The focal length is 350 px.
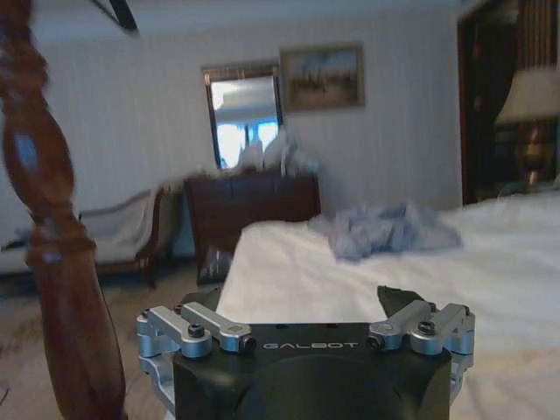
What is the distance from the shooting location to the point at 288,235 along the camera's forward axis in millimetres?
1388

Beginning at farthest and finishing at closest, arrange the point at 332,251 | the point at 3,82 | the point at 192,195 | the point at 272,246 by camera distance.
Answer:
the point at 192,195, the point at 272,246, the point at 332,251, the point at 3,82

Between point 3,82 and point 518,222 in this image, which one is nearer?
point 3,82

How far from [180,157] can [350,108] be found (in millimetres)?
1772

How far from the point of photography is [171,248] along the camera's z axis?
11.626 feet

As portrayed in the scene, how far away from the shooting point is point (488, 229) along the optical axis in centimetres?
122.5

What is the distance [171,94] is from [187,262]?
1.689 m

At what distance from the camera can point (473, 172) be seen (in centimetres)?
344.2

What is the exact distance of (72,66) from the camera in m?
3.291

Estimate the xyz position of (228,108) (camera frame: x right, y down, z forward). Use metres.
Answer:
(-0.519, -1.036, 3.372)

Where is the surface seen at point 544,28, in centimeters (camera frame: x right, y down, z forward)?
(180.0, -127.7, 235.1)

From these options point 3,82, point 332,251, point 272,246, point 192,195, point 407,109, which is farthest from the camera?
point 407,109

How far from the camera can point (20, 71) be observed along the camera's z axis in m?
0.449

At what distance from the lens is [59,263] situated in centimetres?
48.5

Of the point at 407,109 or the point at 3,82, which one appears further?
the point at 407,109

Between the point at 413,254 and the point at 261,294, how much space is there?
47.3cm

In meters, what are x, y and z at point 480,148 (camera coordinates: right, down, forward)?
(1.962, -0.655, 3.379)

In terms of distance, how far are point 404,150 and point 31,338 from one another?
11.434 ft

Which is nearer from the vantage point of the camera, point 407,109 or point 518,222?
point 518,222

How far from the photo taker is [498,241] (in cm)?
103.7

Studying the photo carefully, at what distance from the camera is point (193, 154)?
345.3 centimetres

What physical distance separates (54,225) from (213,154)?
306.1cm

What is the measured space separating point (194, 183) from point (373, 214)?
2132 millimetres
